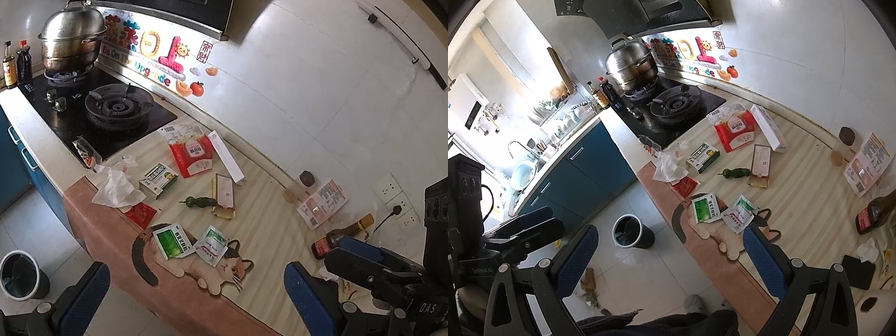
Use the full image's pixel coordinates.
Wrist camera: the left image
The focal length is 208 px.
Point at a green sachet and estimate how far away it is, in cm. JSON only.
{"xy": [172, 241], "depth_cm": 44.8}
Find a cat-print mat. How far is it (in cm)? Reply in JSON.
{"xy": [222, 269], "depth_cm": 45.9}
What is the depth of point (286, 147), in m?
0.656
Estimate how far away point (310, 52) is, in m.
0.416
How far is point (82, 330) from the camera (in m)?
0.069
